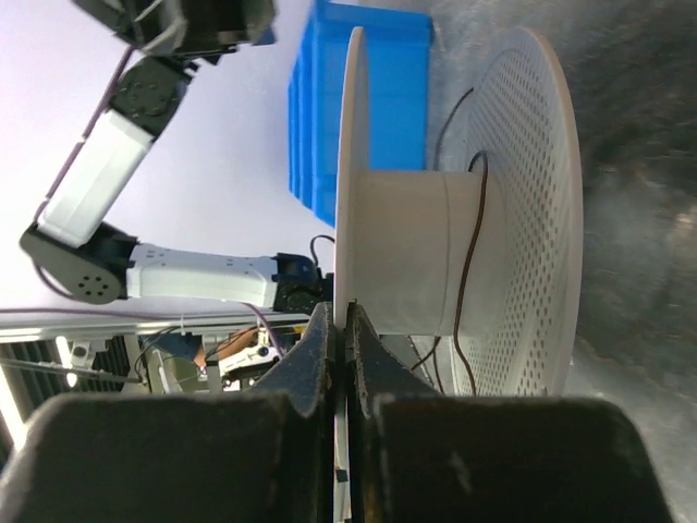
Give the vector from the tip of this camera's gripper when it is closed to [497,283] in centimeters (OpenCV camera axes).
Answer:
(6.5, -0.9, 2.8)

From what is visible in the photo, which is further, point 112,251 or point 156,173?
point 156,173

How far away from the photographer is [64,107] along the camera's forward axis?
737mm

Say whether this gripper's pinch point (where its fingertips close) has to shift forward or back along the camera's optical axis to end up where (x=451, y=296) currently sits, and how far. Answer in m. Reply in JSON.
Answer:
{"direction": "forward", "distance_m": 0.041}

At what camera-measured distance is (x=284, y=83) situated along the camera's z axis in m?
0.799

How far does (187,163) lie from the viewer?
0.830 m

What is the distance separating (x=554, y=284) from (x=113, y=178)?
1.544ft

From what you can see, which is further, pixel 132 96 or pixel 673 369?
pixel 132 96

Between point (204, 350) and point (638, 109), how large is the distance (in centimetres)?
100.1

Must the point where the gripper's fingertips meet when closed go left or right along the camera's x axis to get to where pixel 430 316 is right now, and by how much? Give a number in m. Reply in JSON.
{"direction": "right", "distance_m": 0.041}

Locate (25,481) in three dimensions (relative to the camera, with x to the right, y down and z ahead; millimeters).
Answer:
(-23, 15, 30)

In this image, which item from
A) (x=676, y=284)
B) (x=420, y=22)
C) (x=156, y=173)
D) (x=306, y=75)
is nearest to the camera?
(x=676, y=284)

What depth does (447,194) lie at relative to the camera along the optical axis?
19.2cm

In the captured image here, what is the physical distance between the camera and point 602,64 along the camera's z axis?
20.1cm

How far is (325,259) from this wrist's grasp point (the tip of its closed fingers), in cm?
82.6

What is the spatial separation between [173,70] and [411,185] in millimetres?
330

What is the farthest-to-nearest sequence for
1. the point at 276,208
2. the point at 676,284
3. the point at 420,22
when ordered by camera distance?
the point at 276,208 → the point at 420,22 → the point at 676,284

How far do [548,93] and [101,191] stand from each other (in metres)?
0.474

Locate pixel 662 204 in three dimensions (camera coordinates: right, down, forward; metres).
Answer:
(0.130, -0.024, 0.173)

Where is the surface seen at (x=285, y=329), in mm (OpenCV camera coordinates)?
(-146, 162, 1025)

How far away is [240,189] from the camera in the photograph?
0.874 meters

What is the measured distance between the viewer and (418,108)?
1.361 ft

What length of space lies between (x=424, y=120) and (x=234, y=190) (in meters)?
0.548

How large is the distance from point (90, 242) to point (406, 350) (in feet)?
1.321

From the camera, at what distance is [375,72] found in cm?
39.3

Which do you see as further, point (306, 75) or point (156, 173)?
point (156, 173)

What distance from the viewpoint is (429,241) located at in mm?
185
